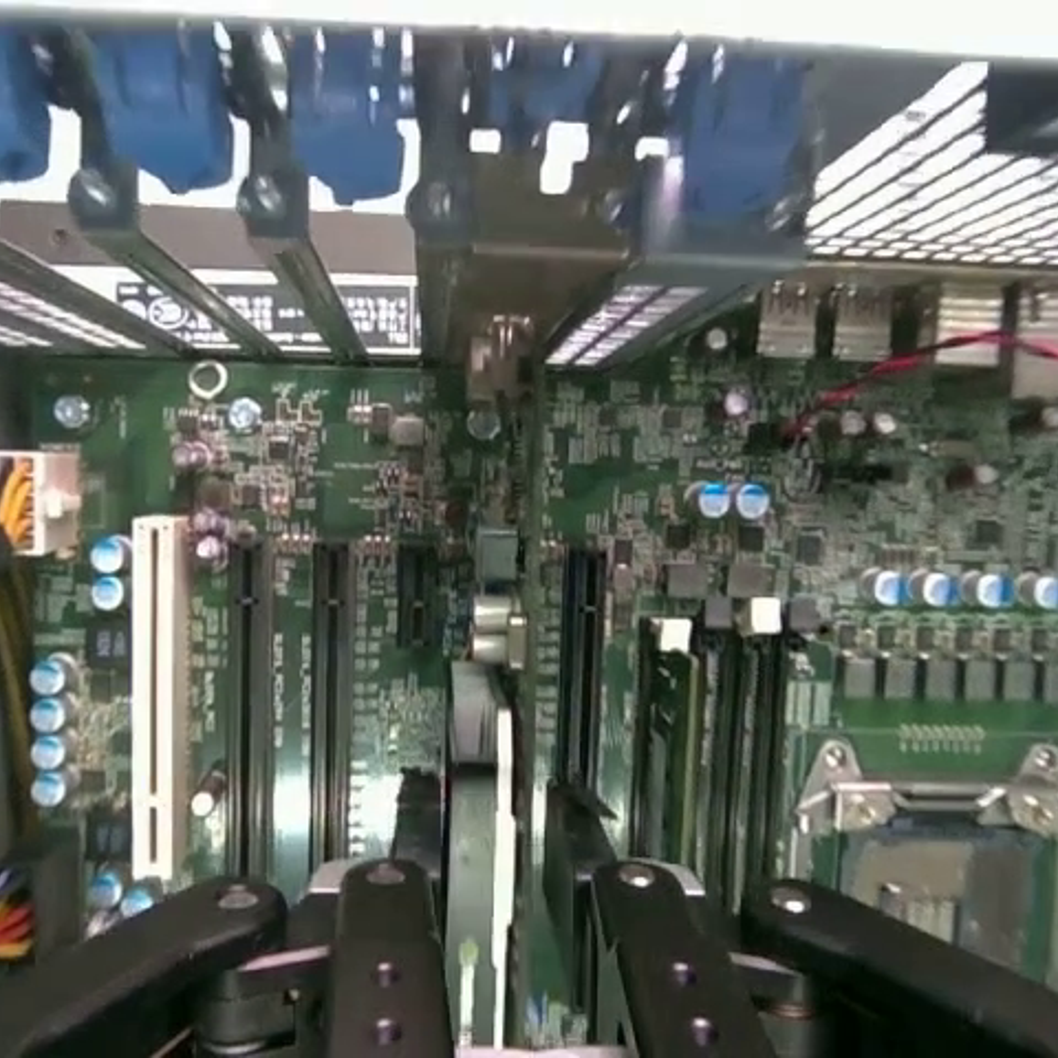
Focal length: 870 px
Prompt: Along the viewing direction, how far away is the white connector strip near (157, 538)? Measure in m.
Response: In camera coordinates, the white connector strip near (157, 538) has a depth of 0.202 m.

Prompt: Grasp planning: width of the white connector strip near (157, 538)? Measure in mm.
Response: In reality, the white connector strip near (157, 538) is 13 mm wide.

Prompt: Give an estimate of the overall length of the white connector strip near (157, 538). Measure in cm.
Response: Along its longest axis, the white connector strip near (157, 538) measures 8.6 cm.

